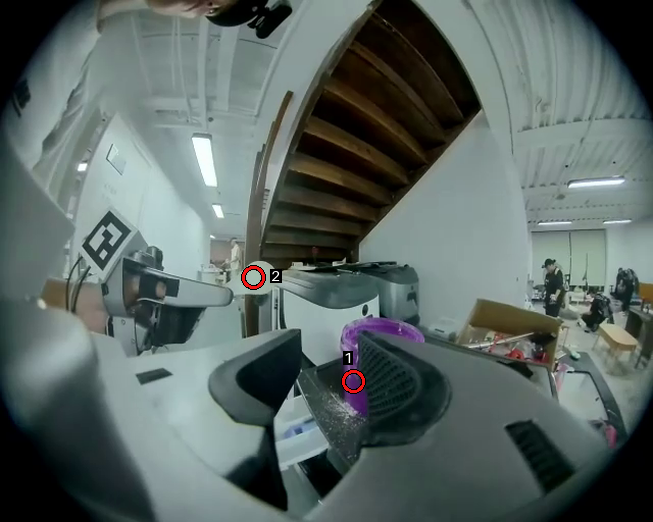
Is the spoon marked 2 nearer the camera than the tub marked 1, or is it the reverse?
the spoon

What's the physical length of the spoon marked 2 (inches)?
2.5 in

